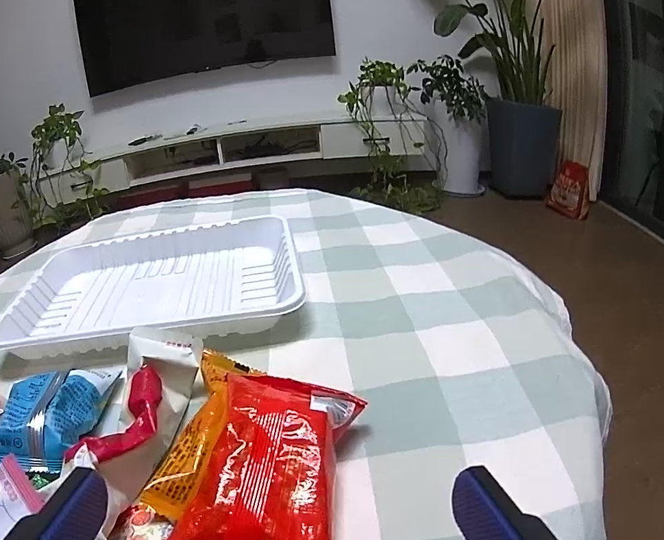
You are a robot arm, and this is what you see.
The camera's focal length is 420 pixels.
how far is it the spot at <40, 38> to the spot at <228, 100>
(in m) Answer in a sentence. The Euclidean distance from the spot at <40, 38> to the spot at <228, 100> measures 1.189 meters.
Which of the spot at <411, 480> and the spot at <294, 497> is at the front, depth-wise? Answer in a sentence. For the spot at <411, 480> versus the spot at <294, 497>, closer to the camera is the spot at <294, 497>.
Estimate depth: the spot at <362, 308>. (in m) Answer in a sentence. From where the picture was taken, the spot at <362, 308> is about 0.353 meters away.
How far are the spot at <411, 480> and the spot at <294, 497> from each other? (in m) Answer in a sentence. The direct distance between the spot at <411, 480> and the spot at <294, 497> works out to 0.072 meters.
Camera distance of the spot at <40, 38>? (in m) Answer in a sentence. Seen from the camera, the spot at <40, 38> lies at a depth of 1.671 meters.
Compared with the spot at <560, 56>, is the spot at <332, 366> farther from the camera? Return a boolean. false
